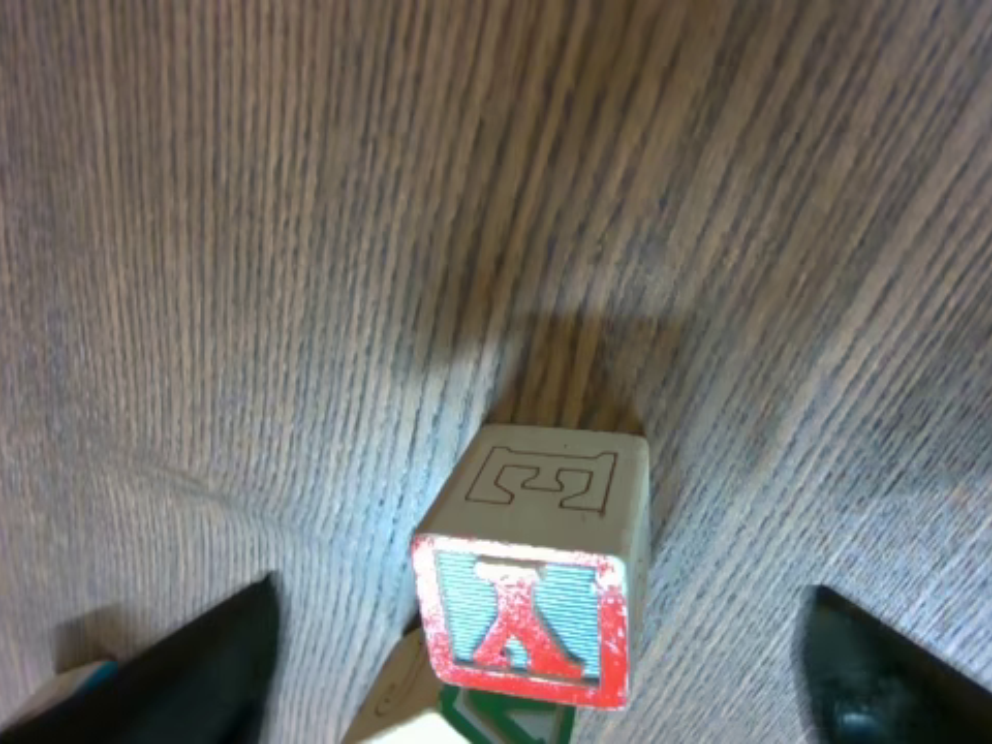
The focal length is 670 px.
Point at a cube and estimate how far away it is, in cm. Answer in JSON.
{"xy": [532, 536], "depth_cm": 8.8}
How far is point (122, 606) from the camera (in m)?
0.169
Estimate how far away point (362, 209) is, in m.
0.105
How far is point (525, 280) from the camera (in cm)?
10.4
